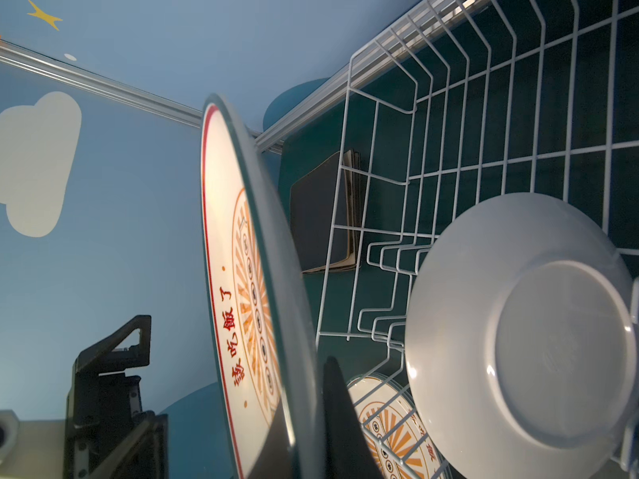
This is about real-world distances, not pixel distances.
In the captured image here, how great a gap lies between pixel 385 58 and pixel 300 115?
0.795 ft

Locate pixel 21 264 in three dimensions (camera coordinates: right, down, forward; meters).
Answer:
(-0.653, 0.051, 0.565)

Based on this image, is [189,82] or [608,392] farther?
[189,82]

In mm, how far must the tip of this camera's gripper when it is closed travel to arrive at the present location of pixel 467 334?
120

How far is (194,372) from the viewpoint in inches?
30.44

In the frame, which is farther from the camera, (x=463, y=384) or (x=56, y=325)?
(x=56, y=325)

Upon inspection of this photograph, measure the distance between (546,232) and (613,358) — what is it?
8.1cm

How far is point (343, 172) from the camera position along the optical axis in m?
0.49

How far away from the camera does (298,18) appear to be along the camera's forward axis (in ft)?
1.31

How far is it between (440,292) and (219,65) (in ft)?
1.92

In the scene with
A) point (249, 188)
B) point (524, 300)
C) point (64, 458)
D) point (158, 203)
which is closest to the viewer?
point (249, 188)

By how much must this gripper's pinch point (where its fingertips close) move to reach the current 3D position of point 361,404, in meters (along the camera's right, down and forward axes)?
(0.067, 0.188, 0.330)

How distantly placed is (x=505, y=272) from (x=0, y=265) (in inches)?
34.57

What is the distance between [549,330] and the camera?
0.572ft

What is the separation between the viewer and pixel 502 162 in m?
0.30

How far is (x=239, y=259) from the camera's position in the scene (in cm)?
16.7

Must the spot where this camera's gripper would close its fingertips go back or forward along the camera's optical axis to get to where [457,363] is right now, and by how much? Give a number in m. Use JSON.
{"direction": "forward", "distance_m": 0.074}

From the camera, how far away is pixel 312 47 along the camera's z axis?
0.46 metres

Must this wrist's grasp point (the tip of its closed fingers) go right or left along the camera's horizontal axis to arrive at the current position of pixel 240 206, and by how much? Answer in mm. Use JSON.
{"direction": "left", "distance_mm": 41}

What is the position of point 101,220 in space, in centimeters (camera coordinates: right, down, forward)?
(-54.1, -4.4, 63.9)

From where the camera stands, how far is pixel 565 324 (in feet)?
0.58

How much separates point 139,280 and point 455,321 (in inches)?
29.88

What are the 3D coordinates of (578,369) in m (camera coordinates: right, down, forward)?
(0.156, 0.073, 0.177)

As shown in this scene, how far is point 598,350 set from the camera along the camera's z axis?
17.8 cm

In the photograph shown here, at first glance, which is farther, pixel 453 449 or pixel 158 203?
pixel 158 203

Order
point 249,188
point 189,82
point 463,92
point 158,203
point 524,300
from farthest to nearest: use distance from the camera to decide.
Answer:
1. point 158,203
2. point 189,82
3. point 463,92
4. point 524,300
5. point 249,188

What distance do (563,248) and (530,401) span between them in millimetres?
90
